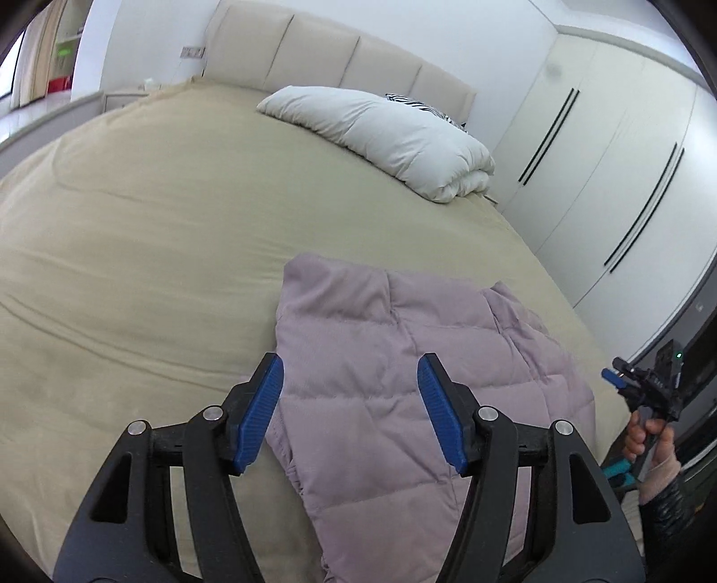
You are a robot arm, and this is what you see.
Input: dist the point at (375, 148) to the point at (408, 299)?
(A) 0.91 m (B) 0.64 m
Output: B
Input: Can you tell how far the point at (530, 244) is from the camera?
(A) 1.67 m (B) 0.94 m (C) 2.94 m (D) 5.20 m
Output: A
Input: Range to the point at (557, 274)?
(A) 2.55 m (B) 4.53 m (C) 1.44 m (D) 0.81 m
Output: C
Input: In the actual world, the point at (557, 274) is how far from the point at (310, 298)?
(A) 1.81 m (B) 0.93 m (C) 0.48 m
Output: A
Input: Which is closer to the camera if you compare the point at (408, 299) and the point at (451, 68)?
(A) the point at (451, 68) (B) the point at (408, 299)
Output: B
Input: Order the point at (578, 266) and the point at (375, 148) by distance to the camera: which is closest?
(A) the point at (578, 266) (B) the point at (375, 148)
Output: B
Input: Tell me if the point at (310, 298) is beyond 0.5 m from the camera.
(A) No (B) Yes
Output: A
